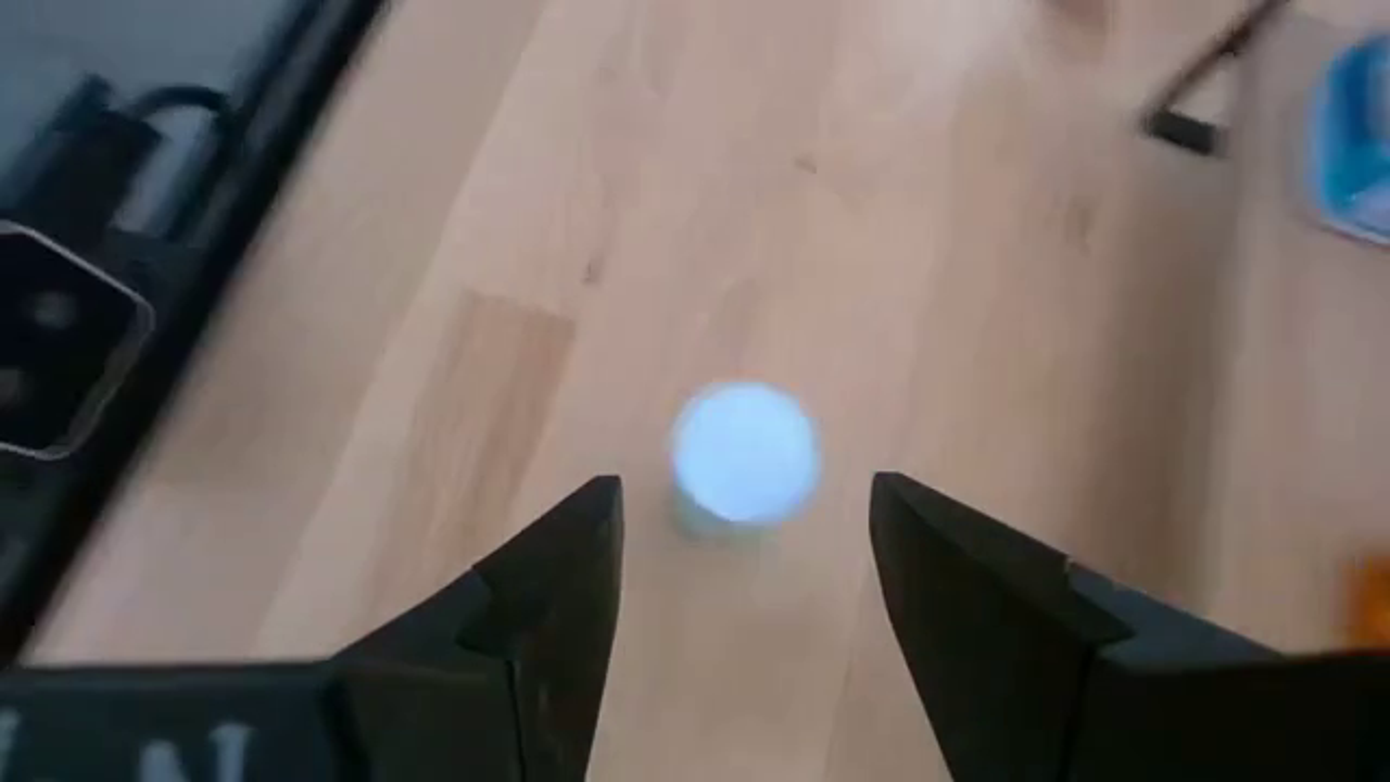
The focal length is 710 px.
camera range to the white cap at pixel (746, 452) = 13 centimeters
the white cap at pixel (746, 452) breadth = 3 centimeters
